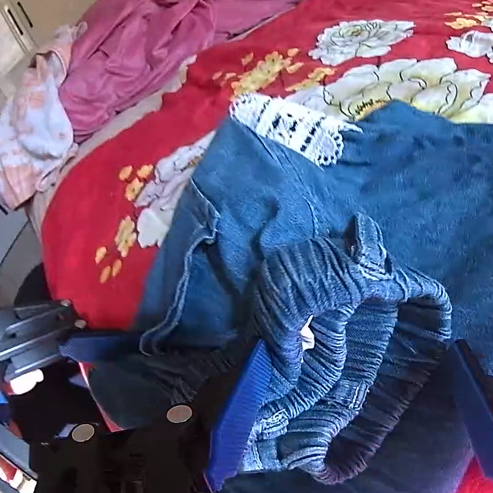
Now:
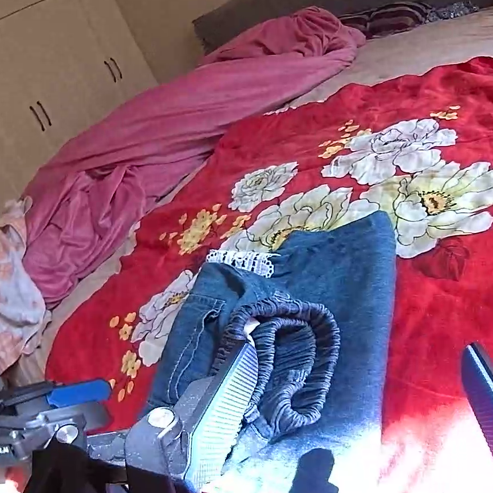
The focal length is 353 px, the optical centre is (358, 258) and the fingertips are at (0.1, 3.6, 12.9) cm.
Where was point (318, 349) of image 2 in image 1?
[398, 341]
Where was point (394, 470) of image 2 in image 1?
out of view
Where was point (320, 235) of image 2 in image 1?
[439, 124]
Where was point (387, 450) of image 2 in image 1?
out of view
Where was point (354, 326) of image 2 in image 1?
[468, 322]
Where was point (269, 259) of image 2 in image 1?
[342, 133]
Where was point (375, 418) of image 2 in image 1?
out of view
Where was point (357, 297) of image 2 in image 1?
[485, 265]
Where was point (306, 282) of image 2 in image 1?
[399, 198]
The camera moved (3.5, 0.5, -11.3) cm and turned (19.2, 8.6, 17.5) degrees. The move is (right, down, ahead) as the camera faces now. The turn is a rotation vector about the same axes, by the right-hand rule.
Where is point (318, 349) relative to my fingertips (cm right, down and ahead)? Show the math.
In image 1: (398, 341)
Lens distortion: small
Corrected for the turn = (398, 341) rotated by (-19.2, -8.6, -17.5) degrees = (393, 468)
Disparity in y = 468 − 349 = 119 px
Pixels from centre = 468 − 258 = 210 px
Depth = (focal length × move down − pixels from centre × move ahead) / disparity = (353 × 0.5 − 210 × (-11.3)) / 119 = (176.5 − (-2373)) / 119 = 2549.5 / 119 = 21.4 cm
Right of the camera ≈ -2.5 cm
Down from the camera ≈ 5.7 cm
Offset = (right, down, depth) − fingertips = (-2.5, 5.7, 21.4) − (0.1, 3.6, 12.9) = (-2.6, 2.1, 8.5) cm
Between the fingers? no
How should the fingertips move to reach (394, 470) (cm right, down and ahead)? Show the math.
In image 1: out of view, so can't triangulate
Estimated depth ≈ 16.5 cm
Right of the camera ≈ 2.0 cm
Down from the camera ≈ 11.5 cm
Offset = (right, down, depth) − fingertips = (2.0, 11.5, 16.5) − (0.1, 3.6, 12.9) = (1.9, 7.9, 3.6) cm
Between the fingers? no
